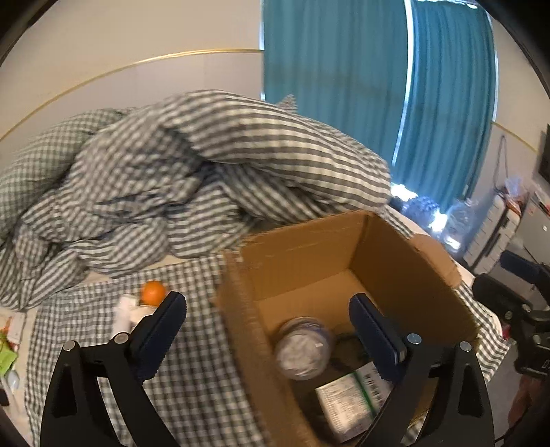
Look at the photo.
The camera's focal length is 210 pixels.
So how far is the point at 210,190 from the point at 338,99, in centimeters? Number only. 148.1
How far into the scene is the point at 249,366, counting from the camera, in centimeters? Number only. 21.0
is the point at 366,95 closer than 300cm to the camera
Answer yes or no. Yes
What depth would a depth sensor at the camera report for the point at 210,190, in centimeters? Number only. 42.7
